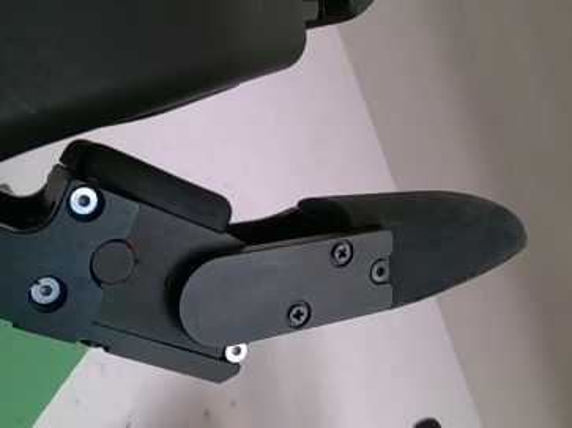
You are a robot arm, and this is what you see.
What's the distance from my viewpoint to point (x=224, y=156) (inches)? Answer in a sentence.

The distance between the lens and point (x=224, y=156) is 13.7 in.

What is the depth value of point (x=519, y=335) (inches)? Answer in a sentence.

Point (x=519, y=335) lies at roughly 26.9 in from the camera.

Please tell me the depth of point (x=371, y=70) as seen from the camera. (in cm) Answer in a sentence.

Point (x=371, y=70) has a depth from the camera of 59.6 cm.

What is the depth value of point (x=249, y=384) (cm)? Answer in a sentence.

In this image, the depth of point (x=249, y=384) is roughly 31.0 cm.

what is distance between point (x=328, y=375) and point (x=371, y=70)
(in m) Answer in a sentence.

The vector from point (x=328, y=375) to point (x=371, y=70) has a length of 0.315 m.

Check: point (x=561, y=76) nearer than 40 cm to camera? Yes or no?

no

